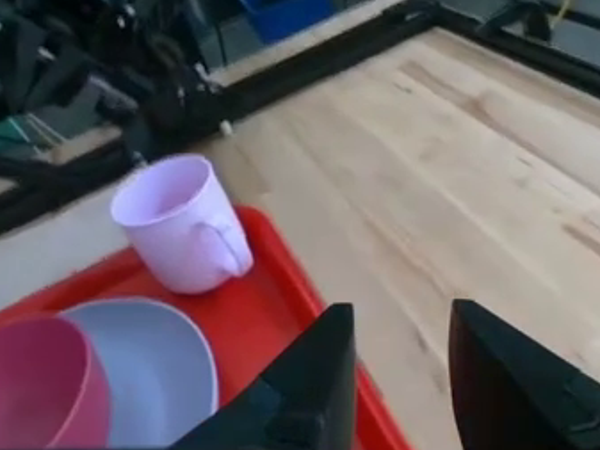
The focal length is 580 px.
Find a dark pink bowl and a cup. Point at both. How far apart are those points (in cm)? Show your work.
Dark pink bowl: at (6, 395), depth ~ 39.0 cm
Cup: at (173, 225), depth ~ 42.6 cm
Offset across the image ~ 15.7 cm
Depth offset = 42.6 - 39.0 = 3.6 cm
Total distance = sqrt(offset across the image**2 + depth offset**2) = sqrt(15.7**2 + 3.6**2) = 16.1 cm
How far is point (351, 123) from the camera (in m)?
0.64
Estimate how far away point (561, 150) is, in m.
0.50
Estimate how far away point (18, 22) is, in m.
0.46
